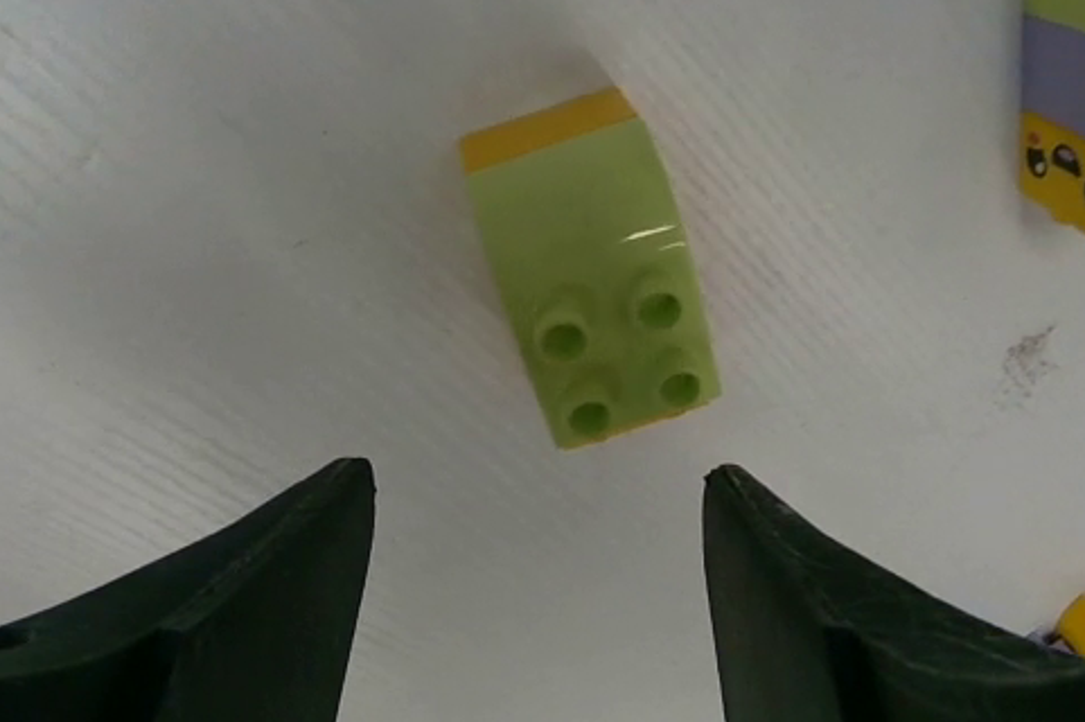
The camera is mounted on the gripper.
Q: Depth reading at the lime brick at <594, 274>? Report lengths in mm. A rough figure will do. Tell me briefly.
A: Maybe 142 millimeters.
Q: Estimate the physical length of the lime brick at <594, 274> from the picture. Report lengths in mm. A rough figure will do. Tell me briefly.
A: Roughly 59 millimeters.
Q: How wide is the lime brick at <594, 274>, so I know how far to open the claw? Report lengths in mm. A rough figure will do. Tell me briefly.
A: Best guess: 32 millimeters.
